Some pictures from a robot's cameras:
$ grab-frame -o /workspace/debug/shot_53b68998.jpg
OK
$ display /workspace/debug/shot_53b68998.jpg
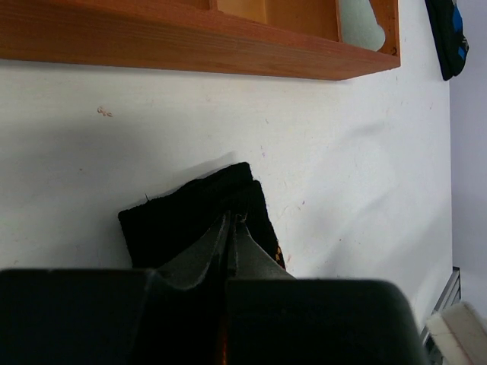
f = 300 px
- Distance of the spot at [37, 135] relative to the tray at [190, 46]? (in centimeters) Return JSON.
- {"result_cm": 6.3}
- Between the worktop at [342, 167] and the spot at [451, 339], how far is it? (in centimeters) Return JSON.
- {"result_cm": 14.9}
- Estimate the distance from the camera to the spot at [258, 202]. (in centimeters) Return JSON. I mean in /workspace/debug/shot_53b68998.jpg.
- {"result_cm": 17.3}
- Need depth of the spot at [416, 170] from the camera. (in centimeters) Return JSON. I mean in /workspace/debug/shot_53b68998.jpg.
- {"result_cm": 40.4}
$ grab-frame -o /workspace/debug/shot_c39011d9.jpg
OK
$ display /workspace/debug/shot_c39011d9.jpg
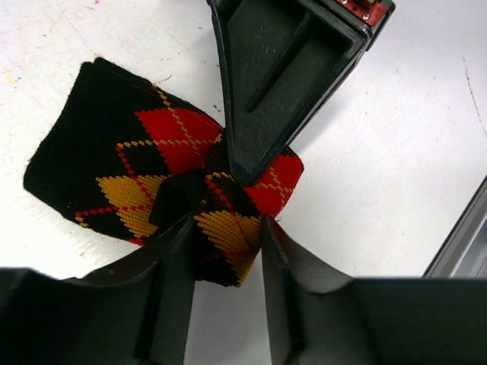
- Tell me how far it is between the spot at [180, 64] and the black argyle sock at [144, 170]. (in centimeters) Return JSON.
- {"result_cm": 8.3}
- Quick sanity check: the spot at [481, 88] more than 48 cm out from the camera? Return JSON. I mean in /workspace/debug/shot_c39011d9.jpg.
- {"result": false}
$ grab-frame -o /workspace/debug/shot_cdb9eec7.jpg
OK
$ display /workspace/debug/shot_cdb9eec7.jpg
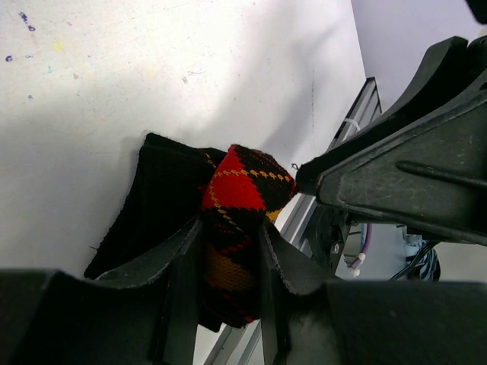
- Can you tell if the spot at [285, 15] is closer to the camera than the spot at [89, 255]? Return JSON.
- {"result": false}
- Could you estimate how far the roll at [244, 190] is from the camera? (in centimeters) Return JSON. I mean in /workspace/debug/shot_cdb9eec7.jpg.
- {"result_cm": 12.5}
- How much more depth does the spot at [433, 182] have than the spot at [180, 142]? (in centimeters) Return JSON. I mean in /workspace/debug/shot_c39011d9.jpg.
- {"result_cm": 7.4}
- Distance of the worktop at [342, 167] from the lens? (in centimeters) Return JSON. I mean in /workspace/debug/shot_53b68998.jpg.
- {"result_cm": 25.6}
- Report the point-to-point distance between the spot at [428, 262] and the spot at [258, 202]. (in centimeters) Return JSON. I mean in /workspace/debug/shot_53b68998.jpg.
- {"result_cm": 41.9}
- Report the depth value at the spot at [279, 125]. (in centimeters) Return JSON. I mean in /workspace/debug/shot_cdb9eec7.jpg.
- {"result_cm": 24.5}
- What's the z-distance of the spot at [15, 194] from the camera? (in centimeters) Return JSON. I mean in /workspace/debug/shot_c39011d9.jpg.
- {"result_cm": 15.0}
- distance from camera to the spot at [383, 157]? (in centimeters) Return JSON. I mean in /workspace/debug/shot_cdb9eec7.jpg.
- {"result_cm": 12.2}
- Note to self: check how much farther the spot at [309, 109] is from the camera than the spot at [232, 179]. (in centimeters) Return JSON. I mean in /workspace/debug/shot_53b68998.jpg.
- {"result_cm": 5.6}
